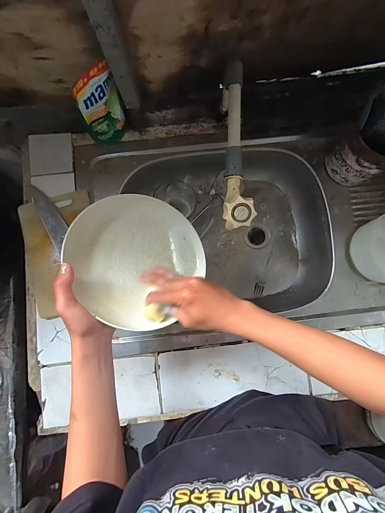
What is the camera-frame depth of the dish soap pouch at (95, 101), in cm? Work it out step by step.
Edge pixels: (88, 70), (117, 141)
True span across the view ≈ 15.1 cm
Span in pixels = sqrt((117 - 88)^2 + (141 - 70)^2) = 77 px
Focal length ≈ 250 px
Depth = focal length * true span / span in pixels = 250 * 15.1 / 77 = 49.0 cm
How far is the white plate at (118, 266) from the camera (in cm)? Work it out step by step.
Edge pixels: (61, 262), (205, 262)
True span across the view ≈ 23.5 cm
Span in pixels = 205 - 61 = 144 px
Depth = focal length * true span / span in pixels = 250 * 23.5 / 144 = 40.8 cm
